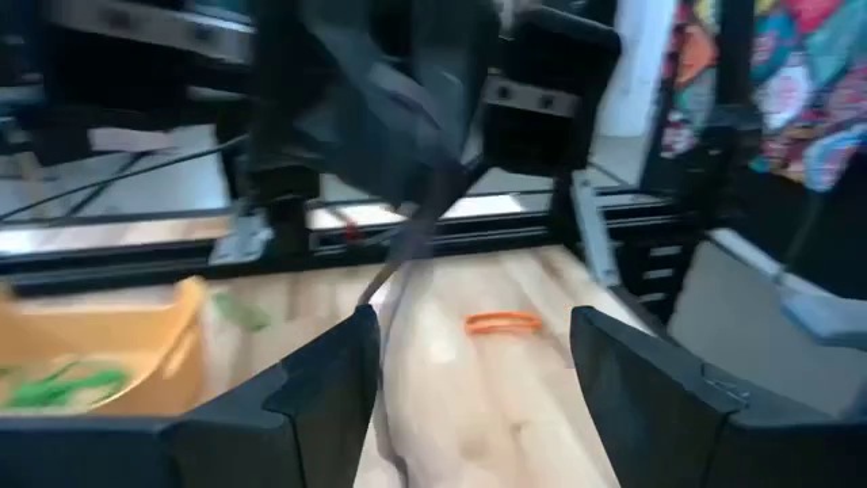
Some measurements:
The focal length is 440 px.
Distance from the jaw tips to the orange basket at <145, 339> along the approach axis? (Unit: centimeters) Format: JSON
Answer: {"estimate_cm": 23.8}
Would you say the orange basket at <145, 339> is left or right of the gripper? Format: JSON
Answer: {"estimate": "left"}
Need the vertical delta between the gripper's pointing axis and the orange basket at <145, 339> in gripper coordinates. (Unit: centimeters) Format: JSON Positive means down.
Answer: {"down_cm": 15.3}
